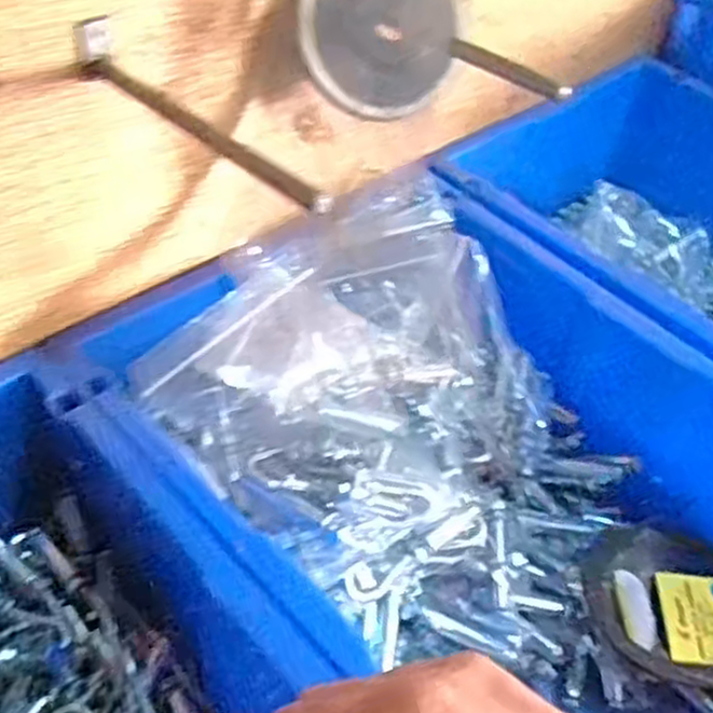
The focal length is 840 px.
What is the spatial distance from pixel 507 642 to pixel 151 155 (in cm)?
33.7

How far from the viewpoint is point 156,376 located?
43.8 cm

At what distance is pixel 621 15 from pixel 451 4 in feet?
1.028

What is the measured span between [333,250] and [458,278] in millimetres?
83

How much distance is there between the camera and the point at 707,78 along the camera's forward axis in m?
0.715

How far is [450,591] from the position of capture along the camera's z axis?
19.36 inches

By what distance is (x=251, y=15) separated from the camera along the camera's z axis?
0.424 m

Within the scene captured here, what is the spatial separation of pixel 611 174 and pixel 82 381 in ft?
1.779

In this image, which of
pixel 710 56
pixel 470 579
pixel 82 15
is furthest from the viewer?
pixel 710 56

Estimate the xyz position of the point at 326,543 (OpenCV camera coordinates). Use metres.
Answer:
(-0.015, 0.095, 0.431)

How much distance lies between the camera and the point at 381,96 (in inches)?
17.58

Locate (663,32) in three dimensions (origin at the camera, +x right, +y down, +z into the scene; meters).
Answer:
(0.269, -0.284, 0.728)

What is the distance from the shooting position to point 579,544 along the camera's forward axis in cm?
53.9

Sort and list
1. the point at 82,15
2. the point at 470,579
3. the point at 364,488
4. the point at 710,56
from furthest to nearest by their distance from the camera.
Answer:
the point at 710,56, the point at 470,579, the point at 364,488, the point at 82,15

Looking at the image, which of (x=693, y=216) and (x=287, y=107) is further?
(x=693, y=216)

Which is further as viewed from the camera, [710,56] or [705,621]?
[710,56]

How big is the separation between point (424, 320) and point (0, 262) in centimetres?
24.7

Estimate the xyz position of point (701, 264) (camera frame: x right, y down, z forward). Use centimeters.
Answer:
(30.3, -8.1, 73.7)

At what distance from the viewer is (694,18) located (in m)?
0.711

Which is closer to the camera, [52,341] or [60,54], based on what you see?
[60,54]

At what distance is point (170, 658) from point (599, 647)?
254 mm

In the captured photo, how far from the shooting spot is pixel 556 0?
1.996 feet

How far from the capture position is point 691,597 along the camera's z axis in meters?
0.503
